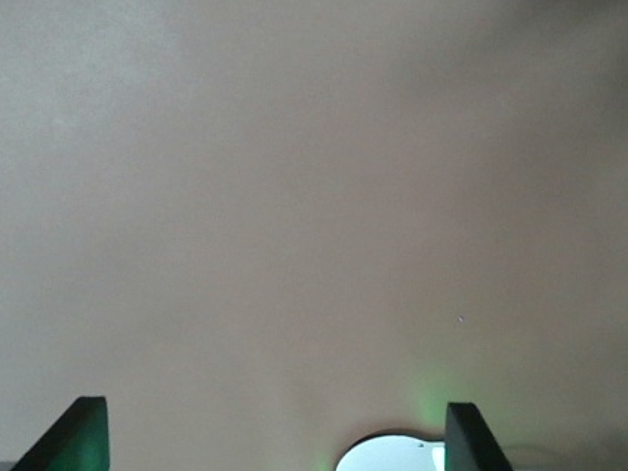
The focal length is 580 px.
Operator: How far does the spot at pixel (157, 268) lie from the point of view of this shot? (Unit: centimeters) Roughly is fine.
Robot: Its depth is about 63 cm.
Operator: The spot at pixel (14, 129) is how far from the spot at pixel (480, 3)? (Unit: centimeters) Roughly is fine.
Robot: Around 46 cm.
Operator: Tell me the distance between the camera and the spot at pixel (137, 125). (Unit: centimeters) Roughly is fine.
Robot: The spot at pixel (137, 125) sits about 56 cm away.
